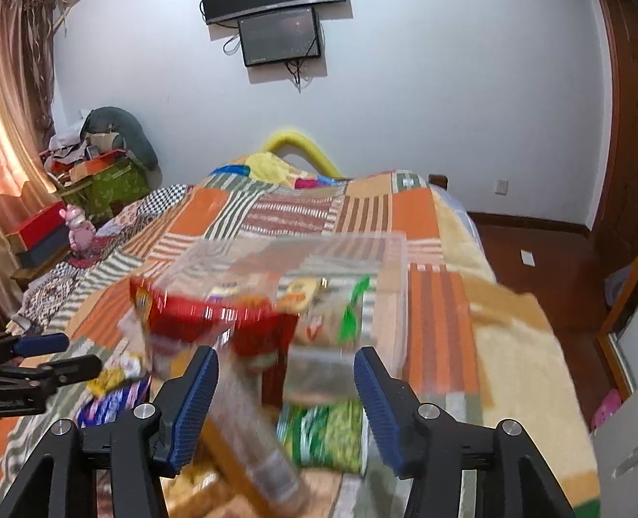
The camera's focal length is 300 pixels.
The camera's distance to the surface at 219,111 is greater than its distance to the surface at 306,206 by 78cm.
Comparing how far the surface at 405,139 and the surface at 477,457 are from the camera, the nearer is the surface at 477,457.
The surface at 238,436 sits 13cm from the camera.
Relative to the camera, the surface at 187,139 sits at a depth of 156cm.
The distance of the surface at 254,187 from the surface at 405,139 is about 103cm.
